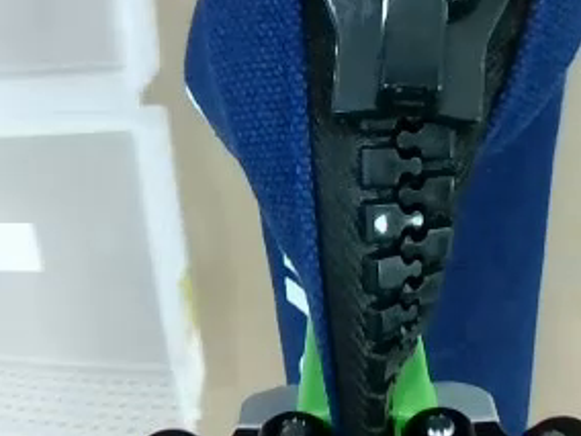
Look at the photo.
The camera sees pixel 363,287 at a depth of 102 millimetres.
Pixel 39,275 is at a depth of 488 millimetres.
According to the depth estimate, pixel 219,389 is 506 millimetres from the camera.
